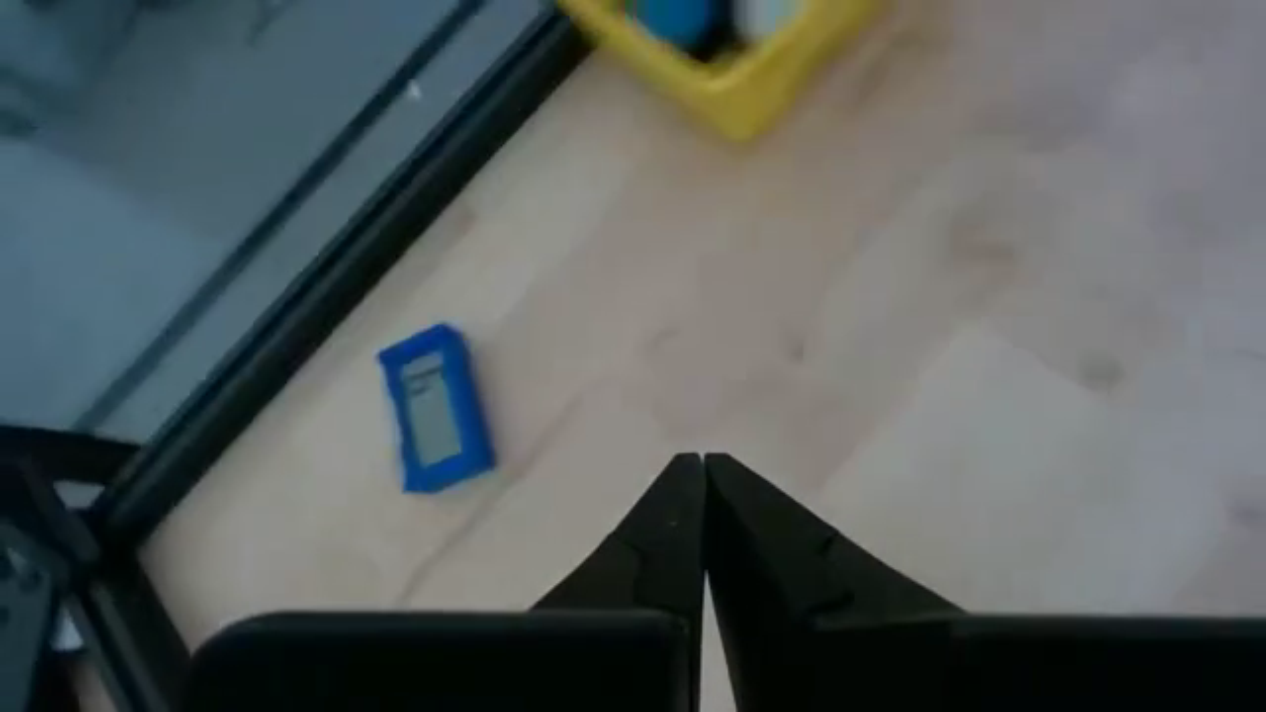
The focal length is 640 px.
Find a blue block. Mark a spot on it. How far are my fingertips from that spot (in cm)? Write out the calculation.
Where the fingertips would meet: pixel (697, 474), depth ≈ 11.0 cm
Blue block: pixel (434, 404), depth ≈ 25.3 cm
Ahead = object depth - fingertip depth = 25.3 - 11.0 = 14.3 cm
Right of the fingertips ≈ -9.1 cm
Down from the fingertips ≈ -0.3 cm
Distance = sqrt(ahead^2 + right^2 + down^2) = sqrt(14.3^2 + (-9.1)^2 + (-0.3)^2) = 17.0 cm
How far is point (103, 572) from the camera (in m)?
0.275
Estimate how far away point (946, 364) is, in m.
0.219
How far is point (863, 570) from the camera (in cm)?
6.6
